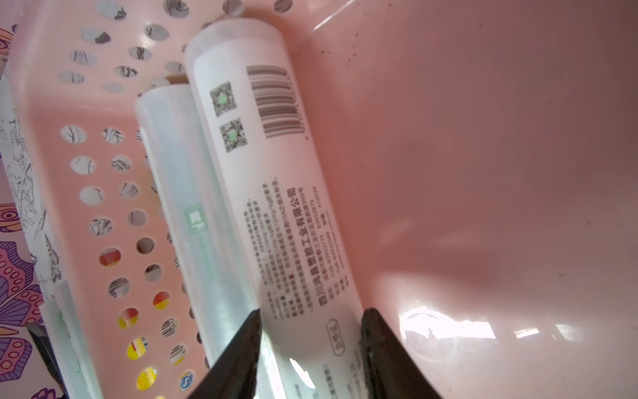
[request] answer left or right: which way must the outer roll at (x=182, y=193) move to be horizontally centred in the image?
[reply] Right
[request] Is the gripper to the right of the inner roll at (x=276, y=207)? Yes or no?
[reply] Yes
[request] moving the gripper 9 cm forward: do the fingertips end up past the outer roll at (x=182, y=193)? Yes or no?
[reply] Yes
